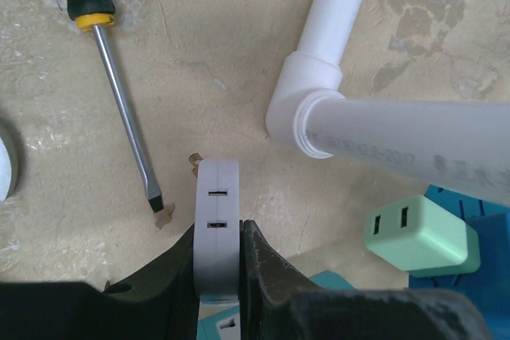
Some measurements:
Input: After rotating the image 180 degrees, does the white plug appear to the left of the blue cube socket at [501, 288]?
Output: no
Input: If the blue cube socket were pushed straight toward the white plug, which way would it move from the camera's view, right or left?
Output: left
Input: If the photo were a map with north at the top, would the white plug be south of the blue cube socket?
Output: no
